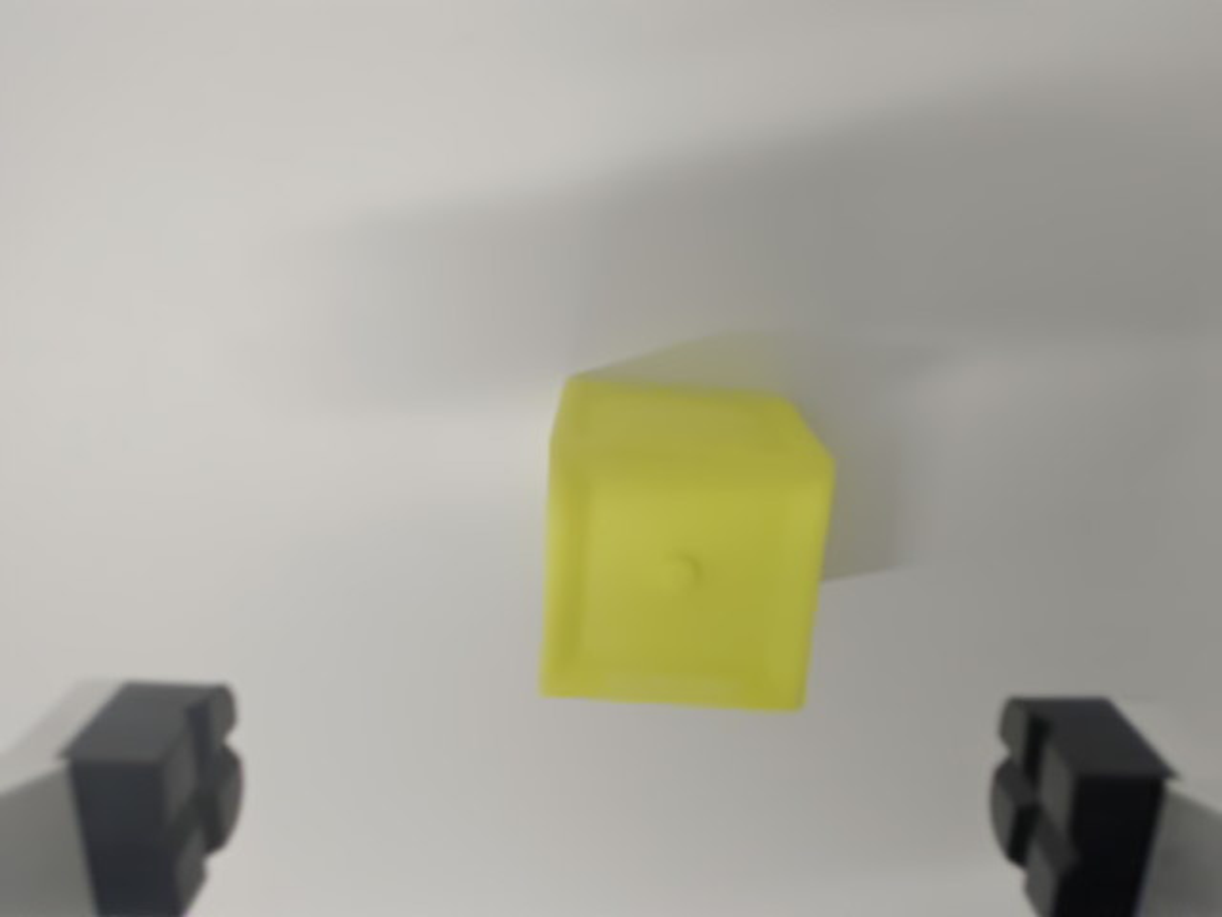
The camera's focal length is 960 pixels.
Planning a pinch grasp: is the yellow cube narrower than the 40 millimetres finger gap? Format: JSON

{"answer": false}

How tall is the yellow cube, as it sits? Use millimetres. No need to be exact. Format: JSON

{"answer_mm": 52}

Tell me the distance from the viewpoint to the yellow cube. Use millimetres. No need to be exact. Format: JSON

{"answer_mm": 187}

